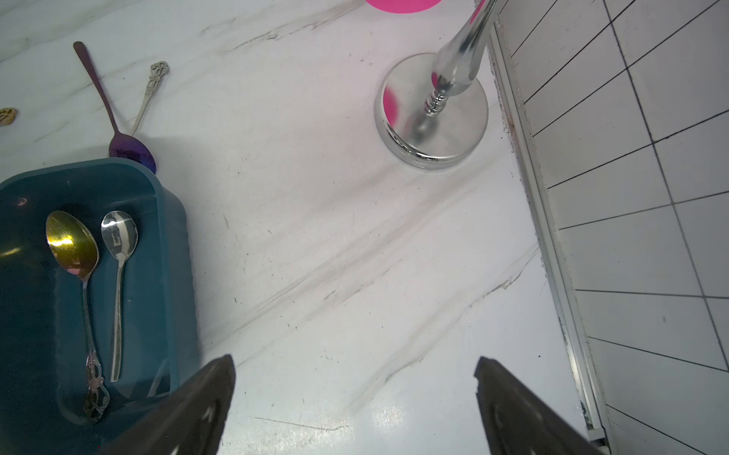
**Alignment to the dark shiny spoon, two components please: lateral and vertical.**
10.5 inches left and 1.3 inches up.

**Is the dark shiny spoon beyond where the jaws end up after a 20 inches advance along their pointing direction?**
No.

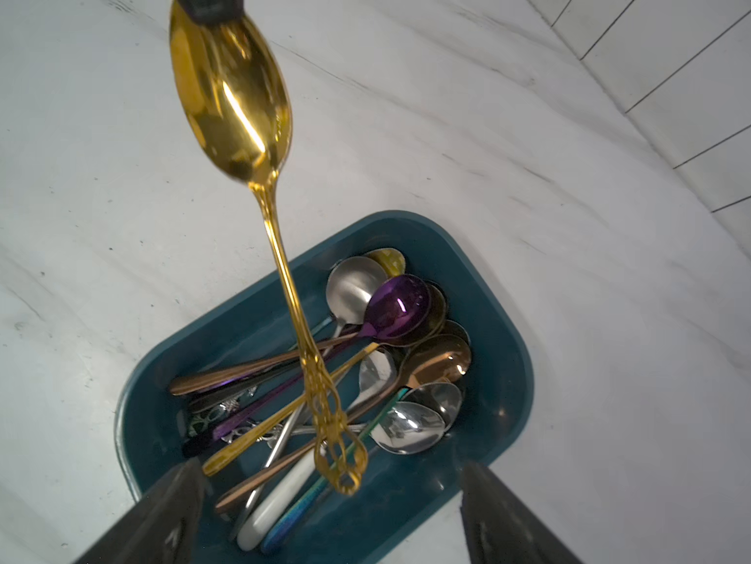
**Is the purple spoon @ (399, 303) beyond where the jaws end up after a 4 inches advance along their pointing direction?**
Yes.

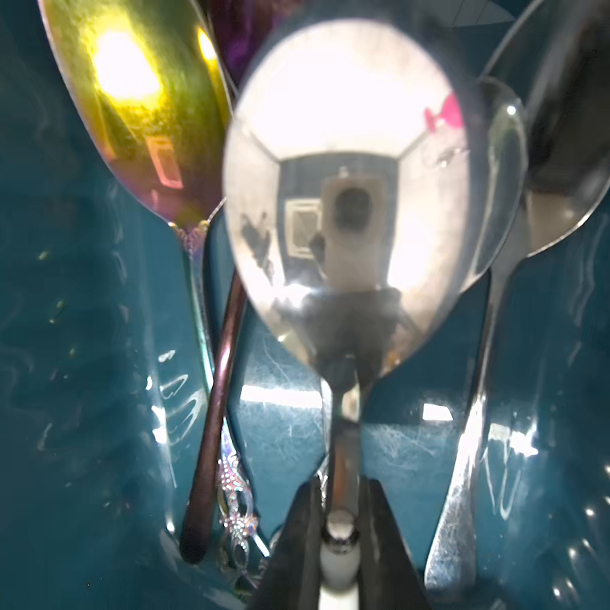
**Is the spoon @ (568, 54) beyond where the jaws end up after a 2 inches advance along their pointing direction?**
No.

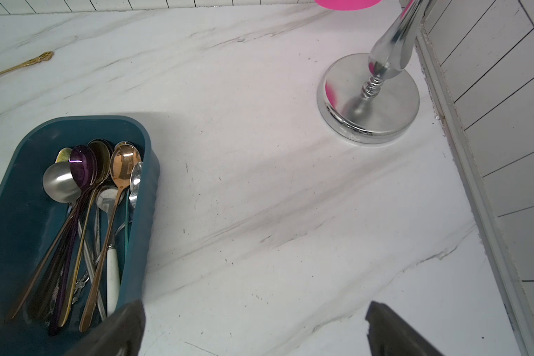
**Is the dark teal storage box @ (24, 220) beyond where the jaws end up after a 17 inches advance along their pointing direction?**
No.

